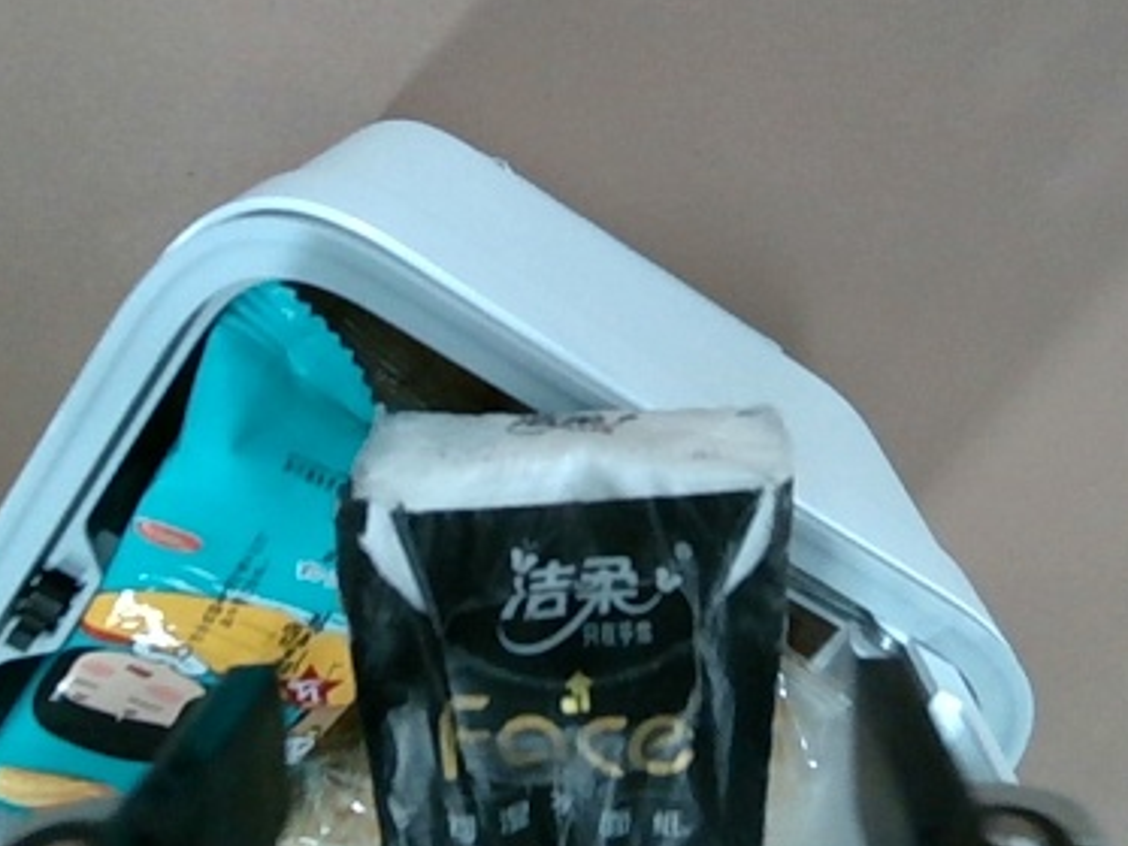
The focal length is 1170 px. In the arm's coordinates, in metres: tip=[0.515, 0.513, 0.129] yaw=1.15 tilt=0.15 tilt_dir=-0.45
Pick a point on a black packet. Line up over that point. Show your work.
Black packet: at (570, 690)
Where the gripper would land: (568, 696)
Offset right in the picture ≈ 0.002 m
Offset up in the picture ≈ 0.016 m
Picture right, in the arm's axes = (cos(yaw), sin(yaw)) = (cos(1.15), sin(1.15)) = (0.408, 0.913)
Picture up, in the arm's axes = (-sin(yaw), cos(yaw)) = (-0.913, 0.408)
Move = offset right × picture right + offset up × picture up = 0.002 × (0.408, 0.913) + 0.016 × (-0.913, 0.408) = (-0.014, 0.008) m
Goal = tip + move = (0.515, 0.513) + (-0.014, 0.008) = (0.501, 0.521) m
Length of the move = √((-0.014)² + 0.008²) = 0.016 m
Already lined up (within 0.02 m)? 0.016 < 0.02, so yes
